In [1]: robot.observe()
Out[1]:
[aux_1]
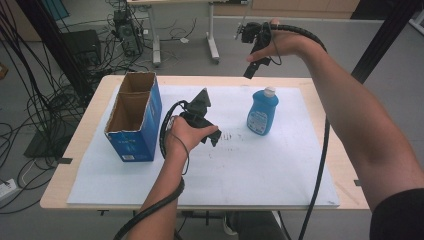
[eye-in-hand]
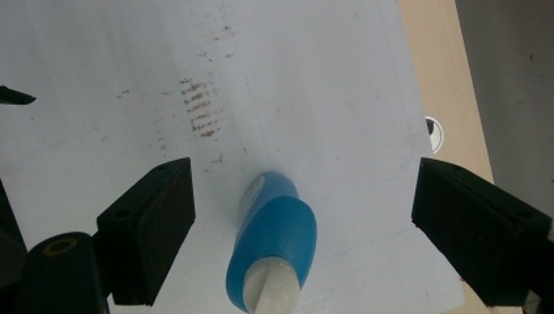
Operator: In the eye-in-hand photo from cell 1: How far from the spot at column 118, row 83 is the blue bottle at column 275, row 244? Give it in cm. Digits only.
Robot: 27.3
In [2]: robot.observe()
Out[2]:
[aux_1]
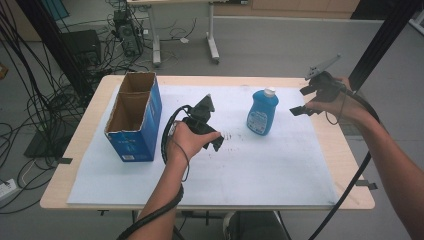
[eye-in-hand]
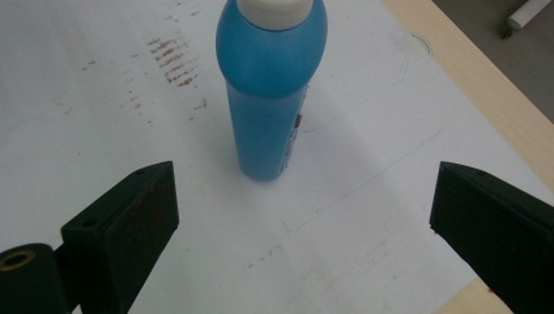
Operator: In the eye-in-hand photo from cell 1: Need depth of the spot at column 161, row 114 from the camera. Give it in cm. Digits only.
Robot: 33.2
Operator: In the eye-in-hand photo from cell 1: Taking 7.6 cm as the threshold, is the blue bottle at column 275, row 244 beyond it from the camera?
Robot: yes
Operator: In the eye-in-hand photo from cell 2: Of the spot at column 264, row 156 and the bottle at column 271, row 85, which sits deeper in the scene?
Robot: spot at column 264, row 156
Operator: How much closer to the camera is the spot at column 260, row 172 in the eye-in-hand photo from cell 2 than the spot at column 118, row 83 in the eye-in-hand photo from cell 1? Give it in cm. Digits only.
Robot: 8.2
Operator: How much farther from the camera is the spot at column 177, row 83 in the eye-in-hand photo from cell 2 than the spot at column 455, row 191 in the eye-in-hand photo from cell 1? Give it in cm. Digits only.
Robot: 22.6
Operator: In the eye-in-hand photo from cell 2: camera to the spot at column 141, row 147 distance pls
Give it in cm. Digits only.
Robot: 27.9
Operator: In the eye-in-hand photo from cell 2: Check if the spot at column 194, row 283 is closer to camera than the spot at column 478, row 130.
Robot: yes
